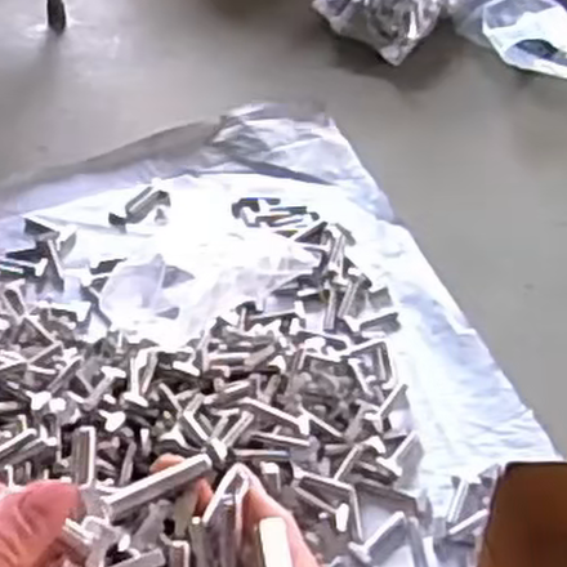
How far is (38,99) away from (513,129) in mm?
572

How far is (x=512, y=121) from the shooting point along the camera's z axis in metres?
1.17

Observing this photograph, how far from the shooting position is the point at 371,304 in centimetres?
94.8

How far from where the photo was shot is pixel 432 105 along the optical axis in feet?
3.84

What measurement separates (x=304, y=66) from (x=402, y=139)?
0.549 feet

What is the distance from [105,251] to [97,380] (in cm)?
19.9

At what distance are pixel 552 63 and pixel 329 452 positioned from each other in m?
0.64

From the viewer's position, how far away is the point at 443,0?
4.099 ft

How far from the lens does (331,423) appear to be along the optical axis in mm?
834

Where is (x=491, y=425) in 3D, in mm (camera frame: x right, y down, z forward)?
(182, 122, 865)

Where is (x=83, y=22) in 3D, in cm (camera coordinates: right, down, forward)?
(-26.2, -34.0, 122.6)

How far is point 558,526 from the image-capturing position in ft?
2.52

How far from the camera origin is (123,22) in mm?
1241

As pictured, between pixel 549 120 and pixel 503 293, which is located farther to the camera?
pixel 549 120

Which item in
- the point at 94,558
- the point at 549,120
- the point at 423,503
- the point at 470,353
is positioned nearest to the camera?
the point at 94,558

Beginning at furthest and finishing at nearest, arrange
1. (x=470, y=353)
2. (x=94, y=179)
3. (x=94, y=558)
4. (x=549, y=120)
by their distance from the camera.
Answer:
(x=549, y=120) > (x=94, y=179) > (x=470, y=353) > (x=94, y=558)

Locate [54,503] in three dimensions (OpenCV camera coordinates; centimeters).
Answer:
(-6.9, 6.5, 29.9)

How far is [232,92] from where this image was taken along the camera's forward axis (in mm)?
1155

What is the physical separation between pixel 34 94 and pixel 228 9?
341 millimetres

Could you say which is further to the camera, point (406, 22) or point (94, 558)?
point (406, 22)

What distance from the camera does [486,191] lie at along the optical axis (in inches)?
43.30

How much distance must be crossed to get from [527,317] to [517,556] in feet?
1.06
